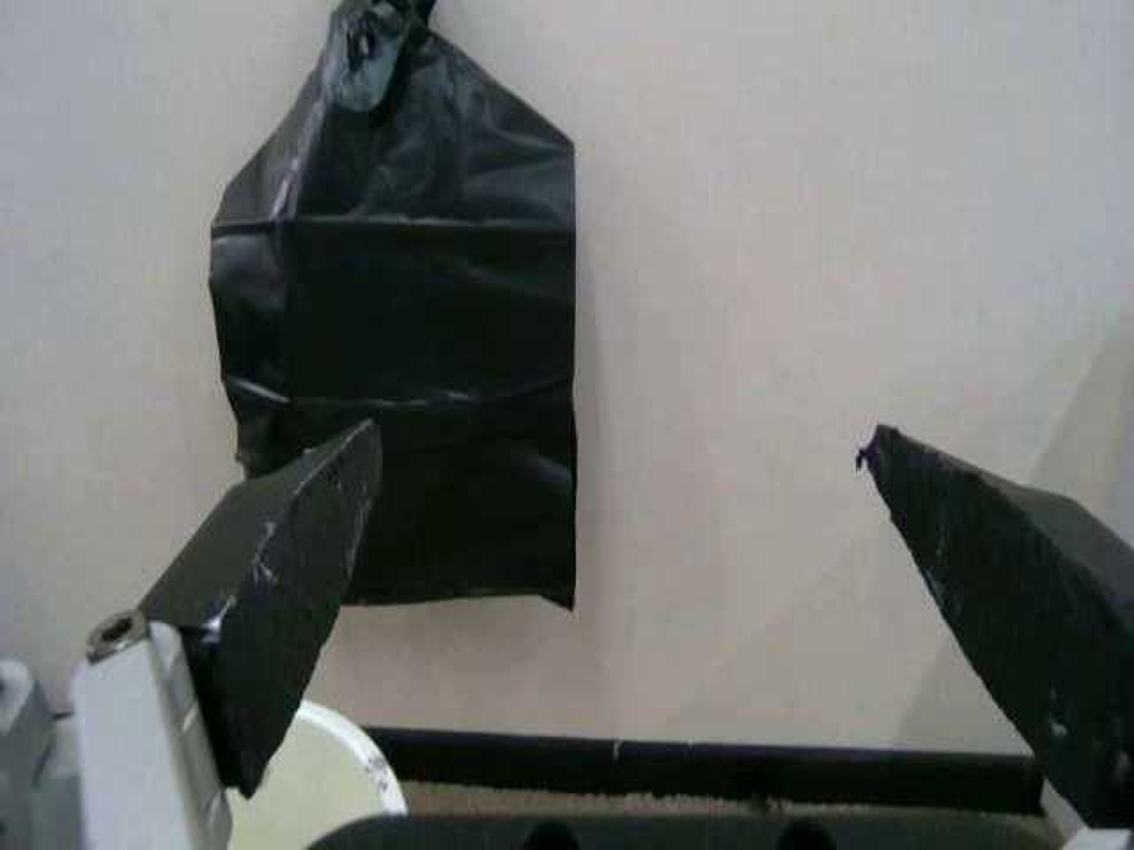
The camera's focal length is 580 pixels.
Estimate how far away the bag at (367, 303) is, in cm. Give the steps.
Physical size ≈ 28.9 cm
Opposite edges: (215, 305), (573, 302)
Apparent size = √((573 − 215)² + (305 − 302)²) = 358 px
Depth = focal length × physical size ÷ apparent size = 580 × 28.9 ÷ 358 = 46.8 cm
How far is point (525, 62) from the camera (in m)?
0.477
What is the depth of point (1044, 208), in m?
0.461
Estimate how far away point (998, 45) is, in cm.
44.0
